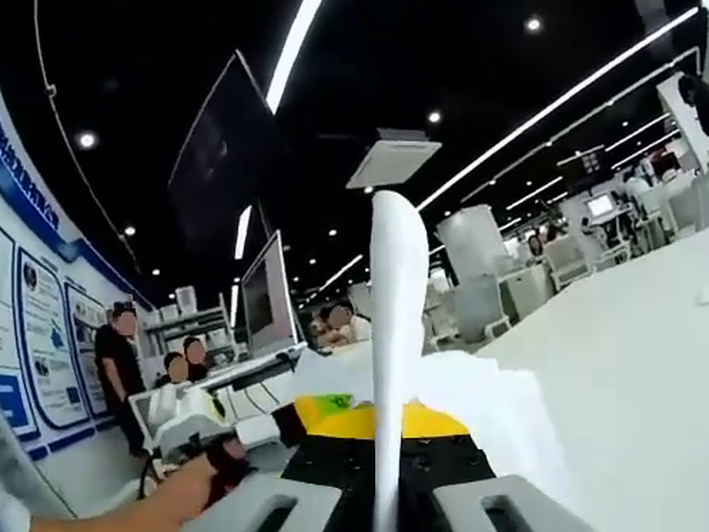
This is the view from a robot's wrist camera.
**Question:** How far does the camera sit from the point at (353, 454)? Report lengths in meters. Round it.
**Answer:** Depth: 0.08 meters.

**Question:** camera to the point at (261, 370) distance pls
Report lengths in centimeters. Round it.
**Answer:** I'd estimate 53 centimeters.

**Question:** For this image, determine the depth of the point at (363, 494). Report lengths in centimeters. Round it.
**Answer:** About 7 centimeters from the camera.

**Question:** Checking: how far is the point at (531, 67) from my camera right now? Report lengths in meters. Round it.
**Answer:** It's roughly 2.49 meters from the lens.

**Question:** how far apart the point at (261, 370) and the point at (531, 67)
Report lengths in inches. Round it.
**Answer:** About 153 inches, straight-line.

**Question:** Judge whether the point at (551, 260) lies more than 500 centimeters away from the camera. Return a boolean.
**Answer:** false

